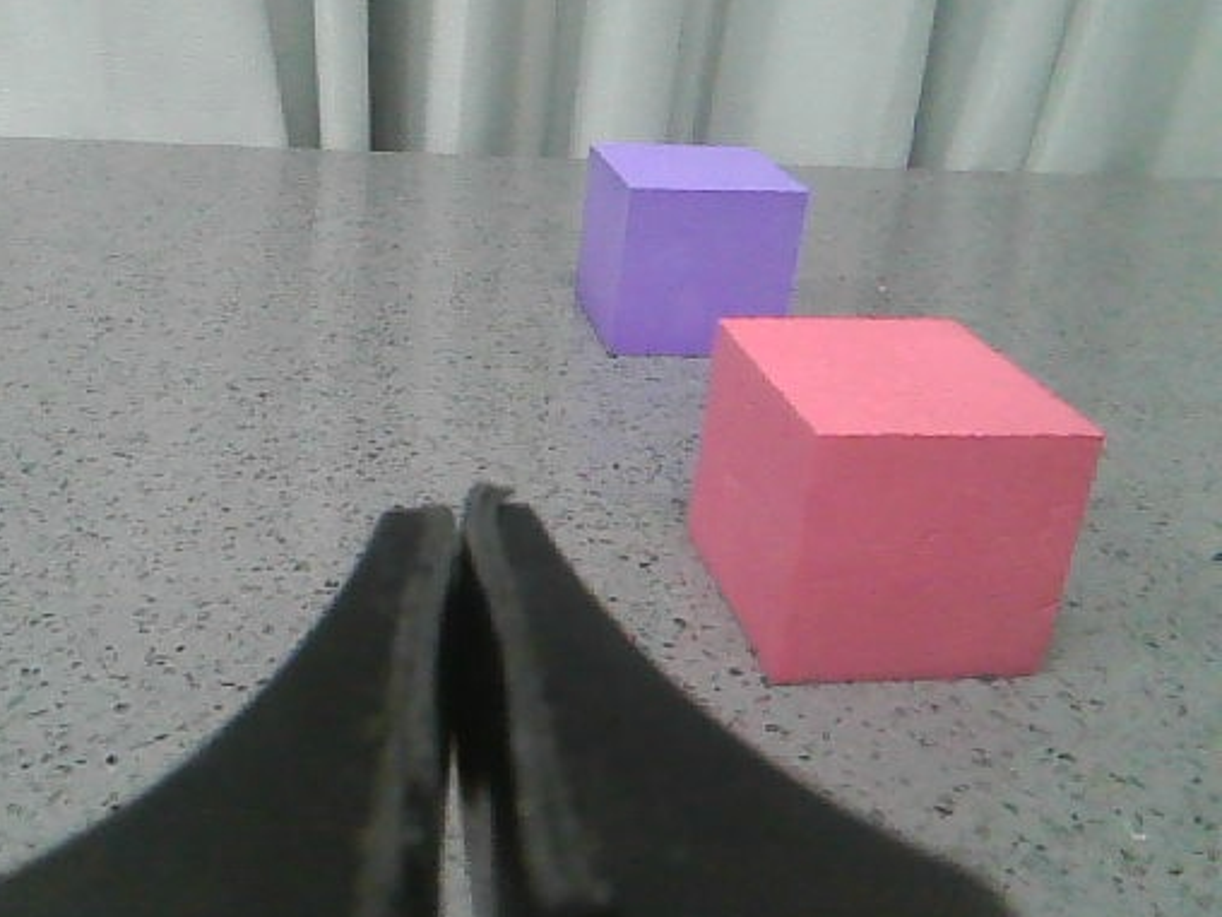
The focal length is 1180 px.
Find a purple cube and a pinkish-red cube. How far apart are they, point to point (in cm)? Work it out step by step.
Purple cube: at (689, 229), depth ≈ 38.7 cm
Pinkish-red cube: at (893, 484), depth ≈ 23.3 cm
Gap in the image plane ≈ 6.1 cm
Depth gap = 38.7 - 23.3 = 15.4 cm
Straight-line distance = sqrt(gap in the image plane^2 + depth gap^2) = sqrt(6.1^2 + 15.4^2) = 16.6 cm
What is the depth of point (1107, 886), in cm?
20.4
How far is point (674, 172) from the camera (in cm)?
40.0
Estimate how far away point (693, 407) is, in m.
0.369
